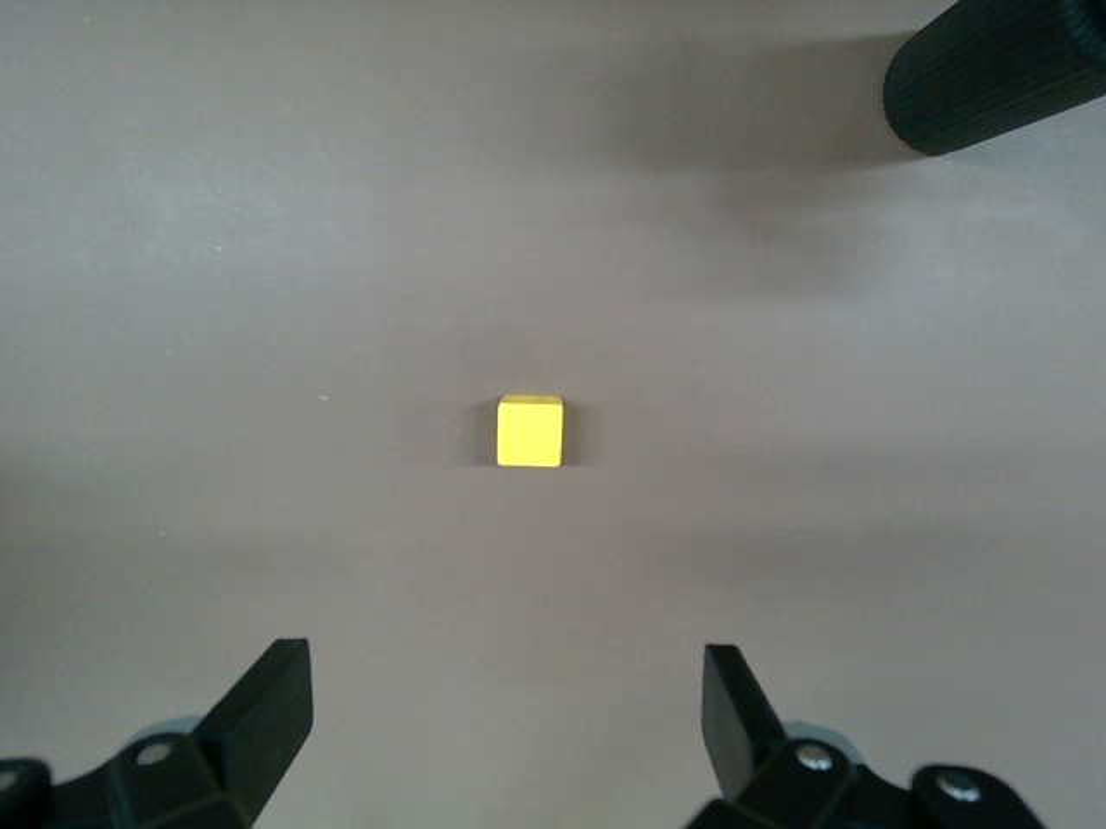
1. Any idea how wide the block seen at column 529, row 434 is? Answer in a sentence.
Edge to edge, the block seen at column 529, row 434 spans 5.4 cm.
